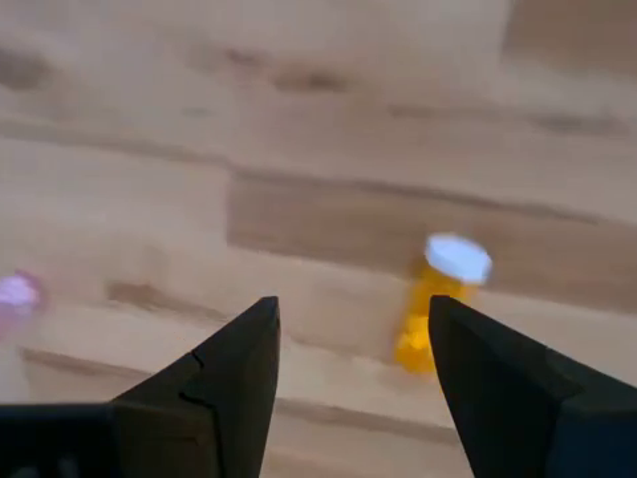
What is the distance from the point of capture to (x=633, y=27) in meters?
0.16

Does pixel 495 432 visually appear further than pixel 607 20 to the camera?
No

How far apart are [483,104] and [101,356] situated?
23.7 centimetres

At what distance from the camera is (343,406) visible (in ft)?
0.80

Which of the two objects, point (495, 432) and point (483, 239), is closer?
point (495, 432)

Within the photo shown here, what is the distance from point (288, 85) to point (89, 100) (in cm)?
8.9

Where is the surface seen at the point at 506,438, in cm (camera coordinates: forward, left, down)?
(7.2, -3.2, 3.4)

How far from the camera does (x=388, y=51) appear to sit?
16.9 centimetres

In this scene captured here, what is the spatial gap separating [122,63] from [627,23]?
0.651 ft

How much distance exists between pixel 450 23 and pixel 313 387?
0.19 m

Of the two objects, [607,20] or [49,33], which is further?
[49,33]

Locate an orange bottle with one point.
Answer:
(420, 328)

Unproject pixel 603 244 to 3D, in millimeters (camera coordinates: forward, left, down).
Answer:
(192, -128, 3)

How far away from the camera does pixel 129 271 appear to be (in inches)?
8.68

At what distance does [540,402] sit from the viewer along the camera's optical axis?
0.06 metres

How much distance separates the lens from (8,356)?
0.825 feet

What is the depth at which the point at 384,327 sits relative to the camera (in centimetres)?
22.0

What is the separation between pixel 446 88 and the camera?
17.2cm
